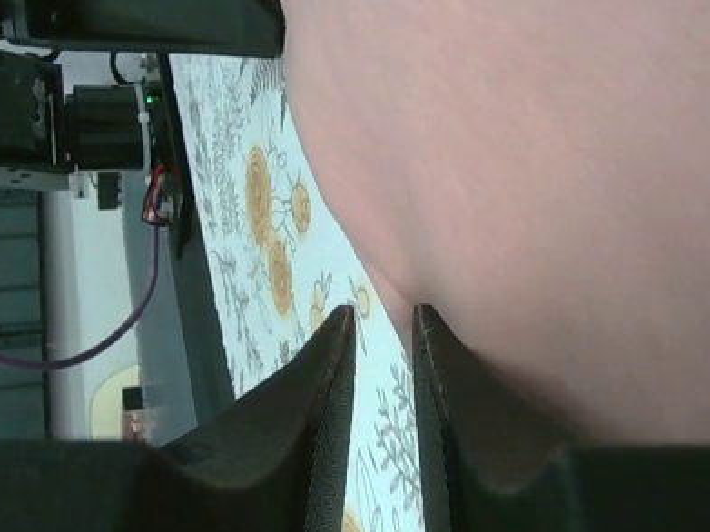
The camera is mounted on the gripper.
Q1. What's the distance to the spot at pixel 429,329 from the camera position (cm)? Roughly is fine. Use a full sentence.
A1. The spot at pixel 429,329 appears at a camera distance of 13 centimeters.

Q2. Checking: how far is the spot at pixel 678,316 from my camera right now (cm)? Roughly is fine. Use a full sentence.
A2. The distance from the camera to the spot at pixel 678,316 is 9 centimeters.

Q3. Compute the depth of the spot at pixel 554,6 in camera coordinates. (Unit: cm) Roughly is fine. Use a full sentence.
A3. Measured from the camera, the spot at pixel 554,6 is 11 centimeters away.

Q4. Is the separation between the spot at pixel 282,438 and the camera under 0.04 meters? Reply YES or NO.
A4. NO

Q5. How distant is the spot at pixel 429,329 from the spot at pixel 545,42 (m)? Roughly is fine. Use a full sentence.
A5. The spot at pixel 545,42 and the spot at pixel 429,329 sit about 0.05 meters from each other.

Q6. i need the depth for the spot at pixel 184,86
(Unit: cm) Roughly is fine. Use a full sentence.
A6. In camera coordinates, the spot at pixel 184,86 has a depth of 44 centimeters.

